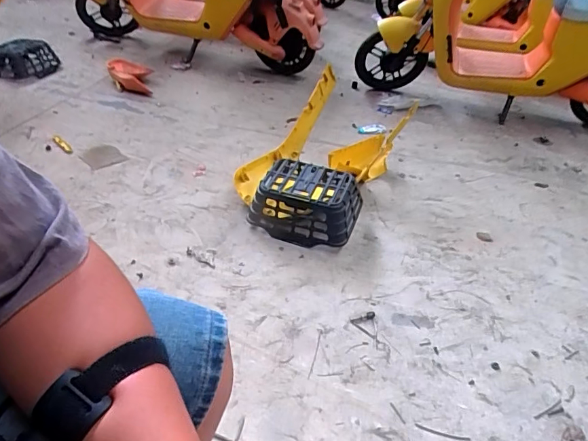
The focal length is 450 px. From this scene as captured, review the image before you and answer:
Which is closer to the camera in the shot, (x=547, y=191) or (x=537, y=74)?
(x=547, y=191)

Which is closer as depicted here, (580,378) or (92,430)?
(92,430)

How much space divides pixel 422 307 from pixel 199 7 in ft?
6.090

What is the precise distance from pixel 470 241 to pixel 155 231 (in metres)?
0.971

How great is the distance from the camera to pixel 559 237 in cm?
148.9

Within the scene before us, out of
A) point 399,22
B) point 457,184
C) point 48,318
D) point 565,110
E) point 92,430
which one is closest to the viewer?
point 92,430

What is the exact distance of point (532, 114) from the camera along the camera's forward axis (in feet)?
8.028

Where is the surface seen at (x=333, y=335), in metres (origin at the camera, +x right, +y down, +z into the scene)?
(0.092, 0.272, 1.051)

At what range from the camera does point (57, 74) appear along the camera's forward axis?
201.1cm

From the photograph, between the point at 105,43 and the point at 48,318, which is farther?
the point at 105,43

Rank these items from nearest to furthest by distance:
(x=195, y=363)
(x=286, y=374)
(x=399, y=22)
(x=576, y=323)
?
(x=195, y=363)
(x=286, y=374)
(x=576, y=323)
(x=399, y=22)

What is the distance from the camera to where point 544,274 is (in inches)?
51.73

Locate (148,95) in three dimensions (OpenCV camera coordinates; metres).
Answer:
(-0.641, -0.552, 1.960)

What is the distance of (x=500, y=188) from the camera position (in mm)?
1762

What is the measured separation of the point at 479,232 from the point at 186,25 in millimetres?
1840

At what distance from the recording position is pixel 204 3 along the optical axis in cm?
220.2

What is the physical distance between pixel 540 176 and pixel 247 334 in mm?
1476

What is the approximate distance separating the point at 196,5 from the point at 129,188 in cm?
129.3

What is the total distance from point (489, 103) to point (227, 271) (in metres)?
1.872

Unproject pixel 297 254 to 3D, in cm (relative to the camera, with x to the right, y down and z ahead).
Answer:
(1.1, 9.7, 126.4)

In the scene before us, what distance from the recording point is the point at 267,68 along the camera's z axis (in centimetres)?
233.0

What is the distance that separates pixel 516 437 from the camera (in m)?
0.878

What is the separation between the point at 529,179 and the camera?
71.83 inches
